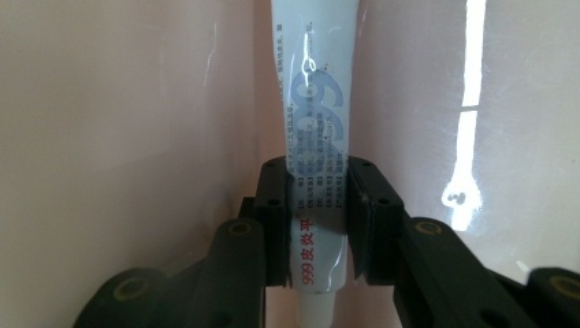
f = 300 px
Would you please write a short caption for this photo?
Gripper holding a printed white tube
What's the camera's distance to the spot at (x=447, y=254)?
6.2 centimetres.
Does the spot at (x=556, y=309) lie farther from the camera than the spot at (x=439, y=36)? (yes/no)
no
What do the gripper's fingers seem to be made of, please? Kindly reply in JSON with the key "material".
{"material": "plastic"}
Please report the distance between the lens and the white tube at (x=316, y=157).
That's 9.3 centimetres.
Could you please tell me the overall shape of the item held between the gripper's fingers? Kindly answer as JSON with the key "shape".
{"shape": "long, narrow tube"}
